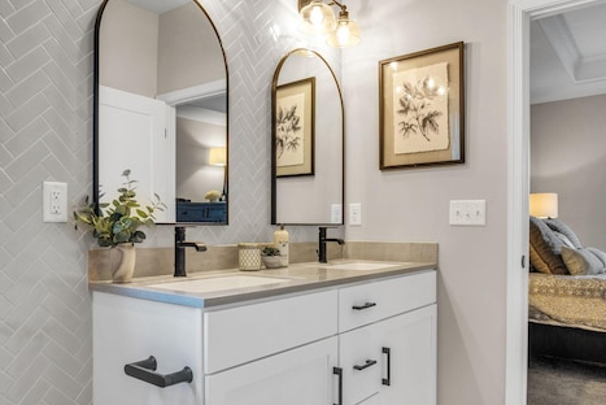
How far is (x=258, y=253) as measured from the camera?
200 cm

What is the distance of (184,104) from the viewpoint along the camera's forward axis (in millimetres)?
1852

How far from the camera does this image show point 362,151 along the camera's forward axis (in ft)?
8.73

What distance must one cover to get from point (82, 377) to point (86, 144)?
74cm

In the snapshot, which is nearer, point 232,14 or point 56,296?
point 56,296

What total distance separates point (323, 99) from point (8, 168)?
1.63 m

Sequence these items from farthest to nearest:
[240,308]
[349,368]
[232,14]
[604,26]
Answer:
[604,26] → [232,14] → [349,368] → [240,308]

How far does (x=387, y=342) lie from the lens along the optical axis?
192 centimetres

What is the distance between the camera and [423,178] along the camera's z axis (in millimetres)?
2456

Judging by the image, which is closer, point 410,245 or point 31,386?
point 31,386

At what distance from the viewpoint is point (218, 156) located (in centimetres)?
199

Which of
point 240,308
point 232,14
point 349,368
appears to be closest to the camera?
point 240,308

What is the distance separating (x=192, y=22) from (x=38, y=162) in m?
0.85

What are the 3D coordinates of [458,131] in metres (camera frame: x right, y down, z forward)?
(0.72, -0.33, 2.35)

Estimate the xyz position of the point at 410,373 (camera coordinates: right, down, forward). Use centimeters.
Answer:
(46, 74, 211)

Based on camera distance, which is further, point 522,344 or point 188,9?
point 522,344

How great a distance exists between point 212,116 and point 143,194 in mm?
469

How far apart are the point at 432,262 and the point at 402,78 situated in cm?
94

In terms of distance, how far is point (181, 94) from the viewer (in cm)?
184

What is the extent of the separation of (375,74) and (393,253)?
3.12ft

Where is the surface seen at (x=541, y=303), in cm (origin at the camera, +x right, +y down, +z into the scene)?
(175, 74, 369)

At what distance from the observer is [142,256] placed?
5.44 feet

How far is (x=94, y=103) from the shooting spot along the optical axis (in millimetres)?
1532
